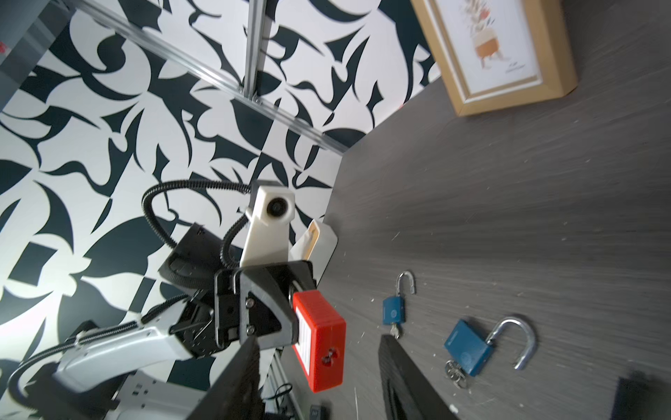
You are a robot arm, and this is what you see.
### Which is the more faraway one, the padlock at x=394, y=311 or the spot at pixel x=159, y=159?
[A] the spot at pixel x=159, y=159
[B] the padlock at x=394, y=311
A

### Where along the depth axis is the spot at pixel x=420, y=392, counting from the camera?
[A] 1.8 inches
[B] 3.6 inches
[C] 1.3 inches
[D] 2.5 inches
D

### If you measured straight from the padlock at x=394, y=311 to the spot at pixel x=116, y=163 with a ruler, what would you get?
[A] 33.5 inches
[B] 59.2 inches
A

